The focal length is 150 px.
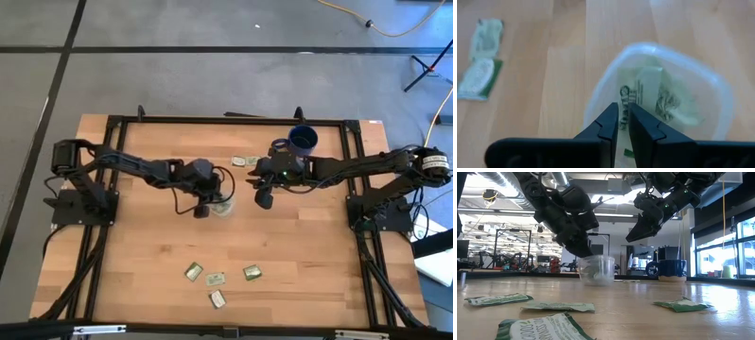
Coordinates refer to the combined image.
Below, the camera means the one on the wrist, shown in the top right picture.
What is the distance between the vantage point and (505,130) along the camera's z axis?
0.151 meters

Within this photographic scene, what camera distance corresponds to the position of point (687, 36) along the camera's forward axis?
195 mm

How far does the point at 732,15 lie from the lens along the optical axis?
20.8 centimetres

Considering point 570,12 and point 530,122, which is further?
point 570,12

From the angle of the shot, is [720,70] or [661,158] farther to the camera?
[720,70]

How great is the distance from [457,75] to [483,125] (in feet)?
0.252

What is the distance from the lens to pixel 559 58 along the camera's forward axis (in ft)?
0.603

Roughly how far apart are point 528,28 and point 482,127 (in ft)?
0.433

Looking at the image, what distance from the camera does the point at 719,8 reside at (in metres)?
0.214

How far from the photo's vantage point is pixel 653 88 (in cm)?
10.6

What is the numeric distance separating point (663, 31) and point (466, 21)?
273 mm

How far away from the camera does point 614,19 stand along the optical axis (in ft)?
0.685

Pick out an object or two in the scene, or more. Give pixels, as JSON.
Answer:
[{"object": "clear cup", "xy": [667, 93]}]

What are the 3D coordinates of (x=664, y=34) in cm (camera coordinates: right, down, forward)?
(7.4, -6.7, 19.7)

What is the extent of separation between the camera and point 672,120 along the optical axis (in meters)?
0.104

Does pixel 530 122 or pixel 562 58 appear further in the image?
pixel 562 58

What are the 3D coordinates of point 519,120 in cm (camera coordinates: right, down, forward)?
(-9.1, 3.6, 15.4)

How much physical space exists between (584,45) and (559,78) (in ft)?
0.177
